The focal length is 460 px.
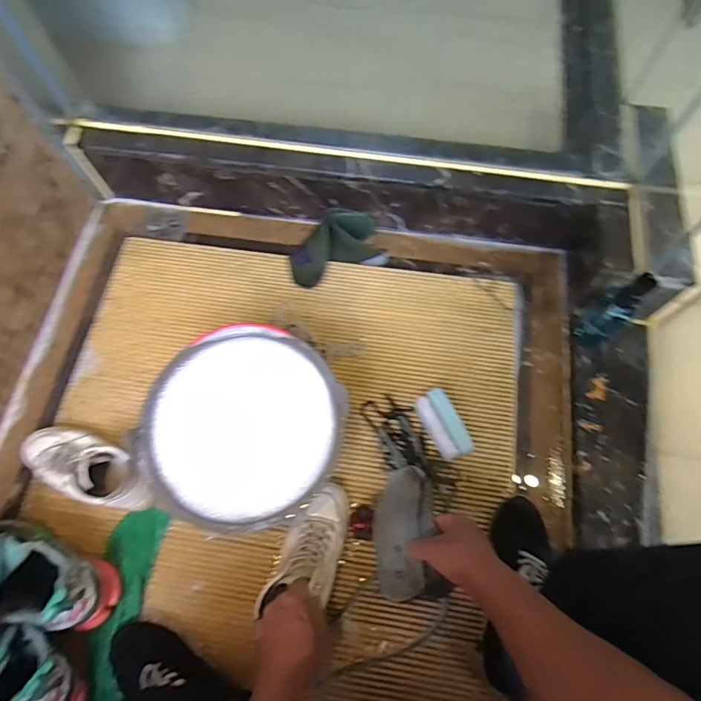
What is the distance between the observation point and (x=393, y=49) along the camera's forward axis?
4.038 ft

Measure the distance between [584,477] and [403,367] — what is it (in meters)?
0.35

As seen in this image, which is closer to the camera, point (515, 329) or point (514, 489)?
point (514, 489)

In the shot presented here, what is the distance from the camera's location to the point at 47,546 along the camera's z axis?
675 millimetres

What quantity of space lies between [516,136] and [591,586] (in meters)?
0.99

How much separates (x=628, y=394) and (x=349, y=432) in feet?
1.65

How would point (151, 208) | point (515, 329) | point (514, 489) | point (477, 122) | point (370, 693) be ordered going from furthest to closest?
1. point (477, 122)
2. point (151, 208)
3. point (515, 329)
4. point (514, 489)
5. point (370, 693)

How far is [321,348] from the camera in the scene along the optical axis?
0.85 meters

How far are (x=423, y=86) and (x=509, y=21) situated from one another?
29.7 centimetres

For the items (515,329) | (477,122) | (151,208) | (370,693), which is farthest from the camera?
(477,122)

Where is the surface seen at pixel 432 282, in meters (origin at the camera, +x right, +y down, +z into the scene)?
(0.165, -0.137, 0.926)

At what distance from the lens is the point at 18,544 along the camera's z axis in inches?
27.16

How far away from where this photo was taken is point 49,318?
0.93m

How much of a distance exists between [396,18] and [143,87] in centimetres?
70.0

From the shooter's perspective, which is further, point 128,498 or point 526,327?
point 526,327

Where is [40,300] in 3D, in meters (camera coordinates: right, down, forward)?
(-0.621, -0.100, 0.921)

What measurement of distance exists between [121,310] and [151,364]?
0.14 meters

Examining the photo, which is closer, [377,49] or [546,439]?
[546,439]

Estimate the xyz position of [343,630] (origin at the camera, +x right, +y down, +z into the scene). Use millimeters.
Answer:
(-11, 420, 690)

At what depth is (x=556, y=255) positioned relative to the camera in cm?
94.8

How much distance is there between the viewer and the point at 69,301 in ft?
3.08

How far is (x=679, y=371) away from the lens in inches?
33.33

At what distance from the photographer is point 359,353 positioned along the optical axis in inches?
33.84
